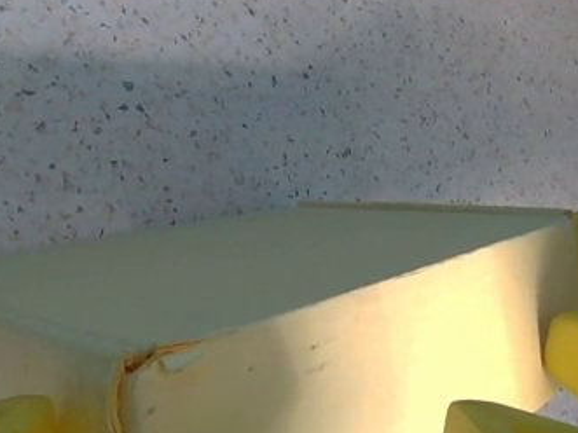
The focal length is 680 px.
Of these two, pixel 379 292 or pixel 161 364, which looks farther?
pixel 379 292

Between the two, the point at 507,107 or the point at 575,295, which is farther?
the point at 507,107

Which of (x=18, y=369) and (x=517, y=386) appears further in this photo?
(x=517, y=386)

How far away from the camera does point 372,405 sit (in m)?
0.12

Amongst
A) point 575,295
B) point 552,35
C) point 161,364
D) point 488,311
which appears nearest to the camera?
point 161,364

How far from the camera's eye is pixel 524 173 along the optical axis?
410 mm

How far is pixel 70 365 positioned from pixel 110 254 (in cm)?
8.4

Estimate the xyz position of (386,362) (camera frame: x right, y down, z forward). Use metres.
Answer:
(0.017, 0.026, 0.123)

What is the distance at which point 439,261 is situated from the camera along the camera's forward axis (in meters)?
0.14

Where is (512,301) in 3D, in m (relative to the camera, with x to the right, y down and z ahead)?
(0.050, 0.019, 0.158)

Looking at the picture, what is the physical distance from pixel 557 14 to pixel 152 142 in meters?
0.39

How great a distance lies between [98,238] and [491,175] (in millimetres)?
244

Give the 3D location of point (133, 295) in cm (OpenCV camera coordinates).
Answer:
(-2.7, 1.4, 11.9)

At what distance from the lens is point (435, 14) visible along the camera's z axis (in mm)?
389

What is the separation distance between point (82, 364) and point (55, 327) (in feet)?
0.04

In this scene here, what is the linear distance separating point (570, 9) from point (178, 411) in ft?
1.74

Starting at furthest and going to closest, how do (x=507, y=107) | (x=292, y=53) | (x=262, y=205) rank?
(x=507, y=107), (x=292, y=53), (x=262, y=205)

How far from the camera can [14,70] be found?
20.6cm

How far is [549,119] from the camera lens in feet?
1.48

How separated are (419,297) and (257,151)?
0.15 m

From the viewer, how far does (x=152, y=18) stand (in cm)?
24.9

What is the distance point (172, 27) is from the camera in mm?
254

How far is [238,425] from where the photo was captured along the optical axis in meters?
0.10
